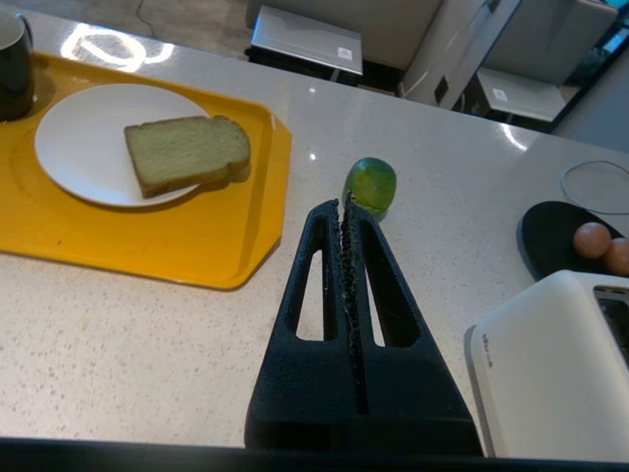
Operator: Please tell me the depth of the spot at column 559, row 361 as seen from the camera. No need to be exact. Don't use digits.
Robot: Thirteen inches
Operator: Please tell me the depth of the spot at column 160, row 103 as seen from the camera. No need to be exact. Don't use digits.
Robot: Twenty-one inches
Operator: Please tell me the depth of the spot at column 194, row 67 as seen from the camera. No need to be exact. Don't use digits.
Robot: Twenty-five inches
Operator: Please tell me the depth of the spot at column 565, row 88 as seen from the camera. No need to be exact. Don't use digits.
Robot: One hundred eleven inches
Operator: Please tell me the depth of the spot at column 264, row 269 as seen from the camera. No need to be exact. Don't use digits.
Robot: Eighteen inches
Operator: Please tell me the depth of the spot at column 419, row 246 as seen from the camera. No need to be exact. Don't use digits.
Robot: Twenty-one inches
